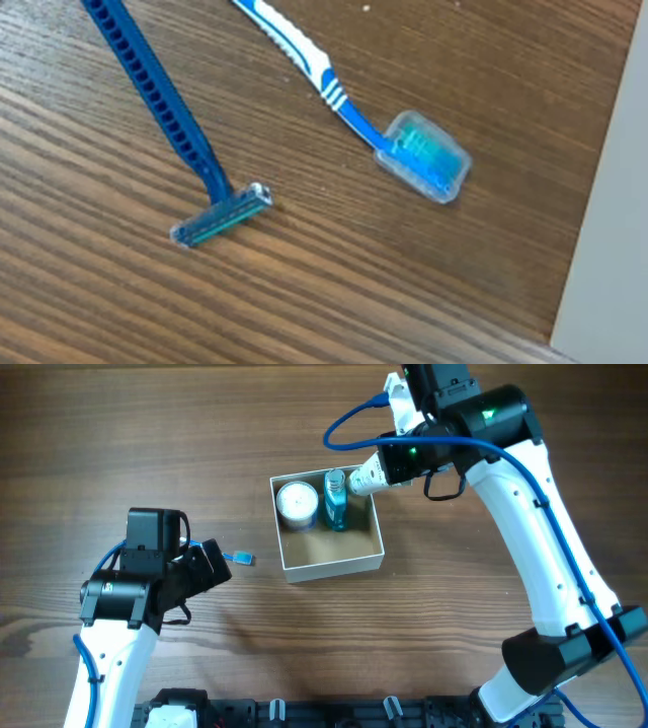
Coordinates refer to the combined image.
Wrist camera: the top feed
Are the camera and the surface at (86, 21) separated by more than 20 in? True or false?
false
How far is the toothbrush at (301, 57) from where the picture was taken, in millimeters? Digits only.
235
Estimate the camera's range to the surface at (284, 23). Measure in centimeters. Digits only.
23.3
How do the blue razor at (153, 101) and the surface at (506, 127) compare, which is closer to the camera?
blue razor at (153, 101)
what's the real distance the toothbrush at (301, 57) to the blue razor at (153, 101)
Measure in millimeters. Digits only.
59
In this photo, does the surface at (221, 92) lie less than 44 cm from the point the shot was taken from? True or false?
true
